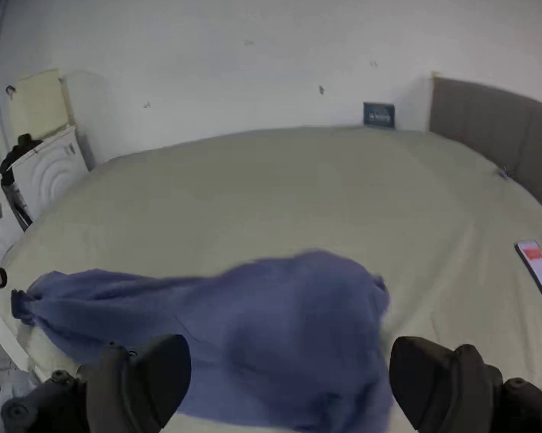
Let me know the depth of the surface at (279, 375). about 0.163 m
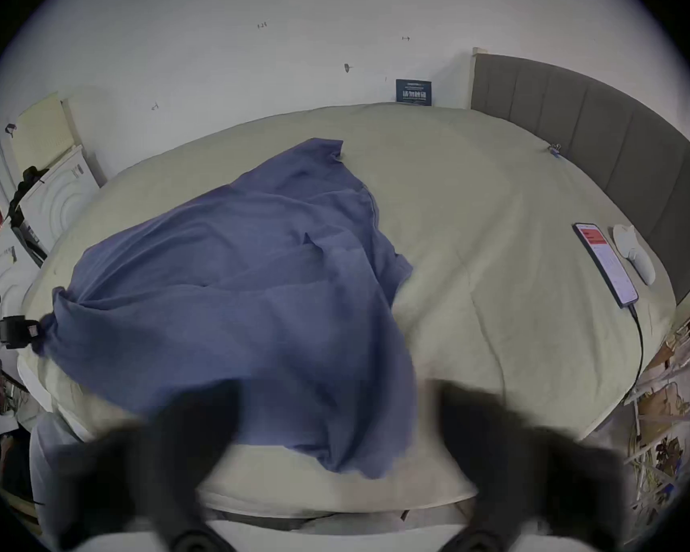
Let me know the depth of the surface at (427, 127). about 0.506 m
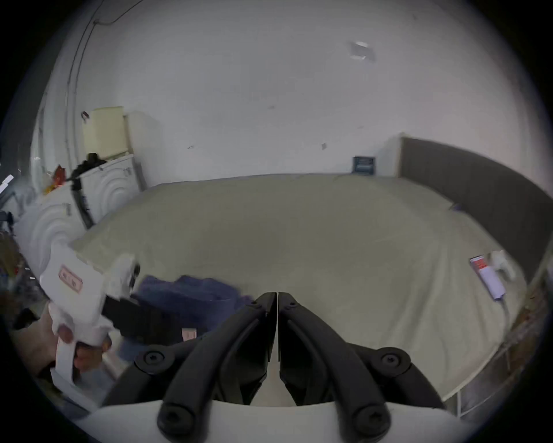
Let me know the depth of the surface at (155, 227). about 0.502 m
